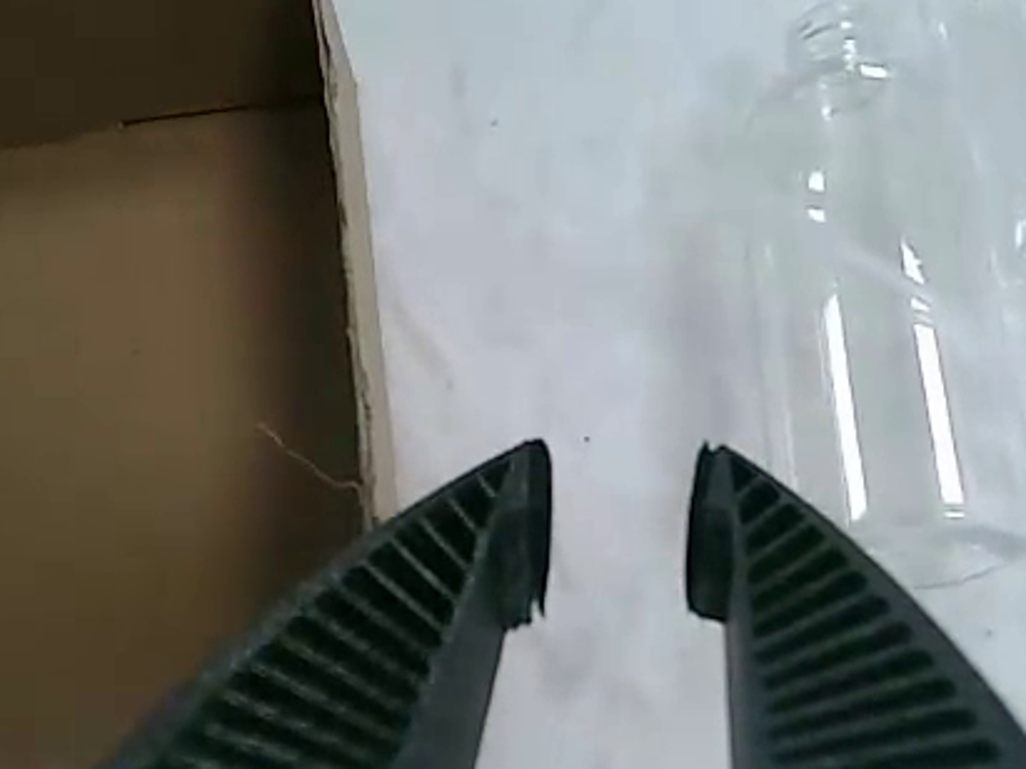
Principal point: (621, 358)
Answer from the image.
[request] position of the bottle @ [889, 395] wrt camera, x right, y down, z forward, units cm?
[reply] (5.6, 0.8, 23.2)
